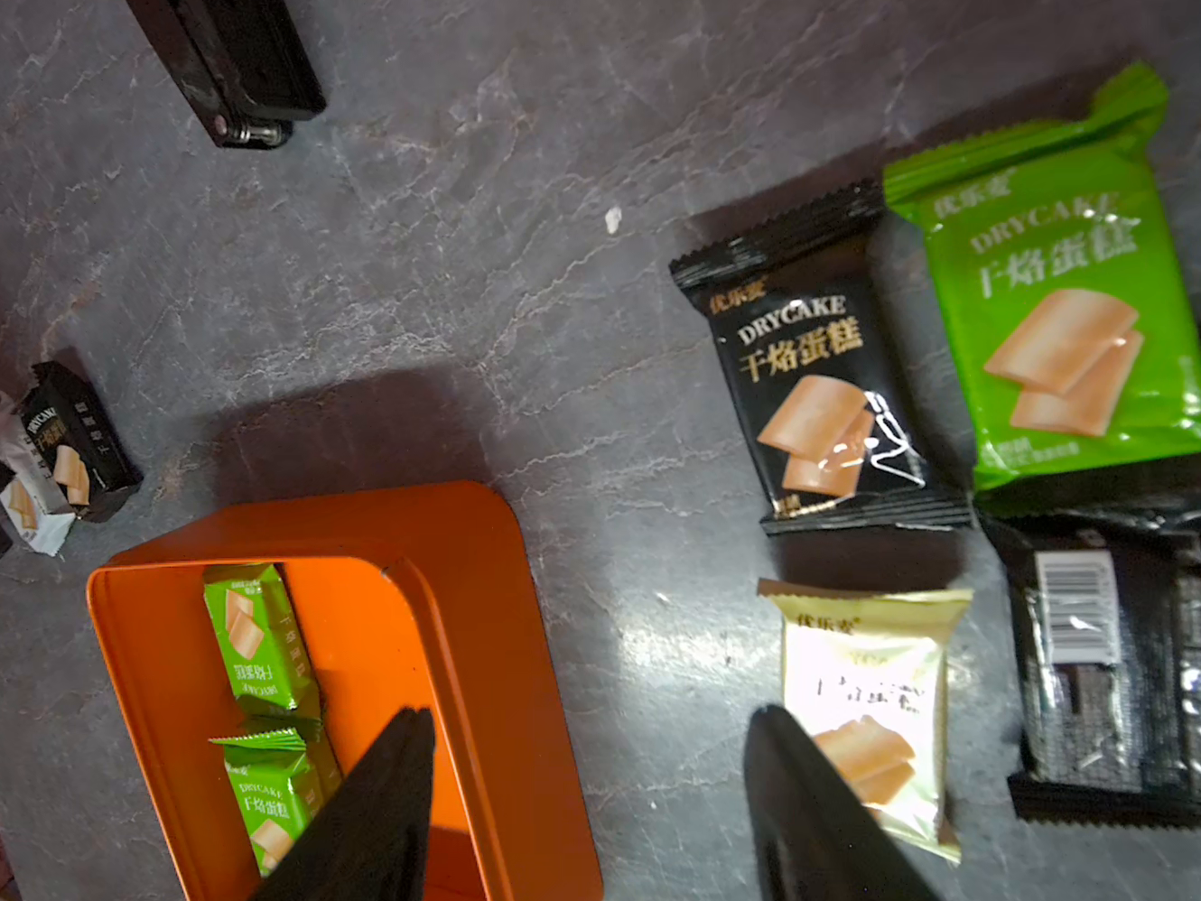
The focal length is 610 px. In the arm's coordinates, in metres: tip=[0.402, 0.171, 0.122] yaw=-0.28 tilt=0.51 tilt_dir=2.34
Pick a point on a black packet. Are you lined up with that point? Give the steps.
Black packet: at (782, 293)
Spot straight below the gripper: (738, 501)
Error right in the image ≈ 0.011 m
Error up in the image ≈ 0.063 m
Image right, in the arm's axes = (cos(yaw), sin(yaw)) = (cos(-0.28), sin(-0.28)) = (0.961, -0.276)
Image up, in the arm's axes = (-sin(yaw), cos(yaw)) = (0.276, 0.961)
Move = error right × image right + error up × image up = 0.011 × (0.961, -0.276) + 0.063 × (0.276, 0.961) = (0.028, 0.058) m
New position = tip + move = (0.402, 0.171) + (0.028, 0.058) = (0.430, 0.229) m
Distance to move = √(0.028² + 0.058²) = 0.064 m
Lined up (within 0.02 m)? 0.064 ≥ 0.02, so no
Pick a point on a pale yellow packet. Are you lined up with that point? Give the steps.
Pale yellow packet: at (866, 644)
Spot straight below the gripper: (738, 501)
Error right in the image ≈ 0.040 m
Error up in the image ≈ -0.028 m
Image right, in the arm's axes = (cos(yaw), sin(yaw)) = (cos(-0.28), sin(-0.28)) = (0.961, -0.276)
Image up, in the arm's axes = (-sin(yaw), cos(yaw)) = (0.276, 0.961)
Move = error right × image right + error up × image up = 0.040 × (0.961, -0.276) + (-0.028) × (0.276, 0.961) = (0.031, -0.038) m
New position = tip + move = (0.402, 0.171) + (0.031, -0.038) = (0.433, 0.133) m
Distance to move = √(0.031² + (-0.038)²) = 0.049 m
Lined up (within 0.02 m)? 0.049 ≥ 0.02, so no
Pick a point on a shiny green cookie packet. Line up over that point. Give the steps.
Shiny green cookie packet: at (1035, 207)
Spot straight below the gripper: (738, 501)
Error right in the image ≈ 0.063 m
Error up in the image ≈ 0.082 m
Image right, in the arm's axes = (cos(yaw), sin(yaw)) = (cos(-0.28), sin(-0.28)) = (0.961, -0.276)
Image up, in the arm's axes = (-sin(yaw), cos(yaw)) = (0.276, 0.961)
Move = error right × image right + error up × image up = 0.063 × (0.961, -0.276) + 0.082 × (0.276, 0.961) = (0.083, 0.061) m
New position = tip + move = (0.402, 0.171) + (0.083, 0.061) = (0.485, 0.232) m
Distance to move = √(0.083² + 0.061²) = 0.103 m
Lined up before the move (within 0.02 m)? 0.103 ≥ 0.02, so no
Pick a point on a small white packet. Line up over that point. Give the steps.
Small white packet: at (35, 505)
Spot straight below the gripper: (738, 501)
Error right in the image ≈ -0.395 m
Error up in the image ≈ -0.064 m
Image right, in the arm's axes = (cos(yaw), sin(yaw)) = (cos(-0.28), sin(-0.28)) = (0.961, -0.276)
Image up, in the arm's axes = (-sin(yaw), cos(yaw)) = (0.276, 0.961)
Move = error right × image right + error up × image up = -0.395 × (0.961, -0.276) + (-0.064) × (0.276, 0.961) = (-0.397, 0.048) m
New position = tip + move = (0.402, 0.171) + (-0.397, 0.048) = (0.005, 0.219) m
Distance to move = √((-0.397)² + 0.048²) = 0.400 m
Lined up before the move (within 0.02 m)? 0.400 ≥ 0.02, so no
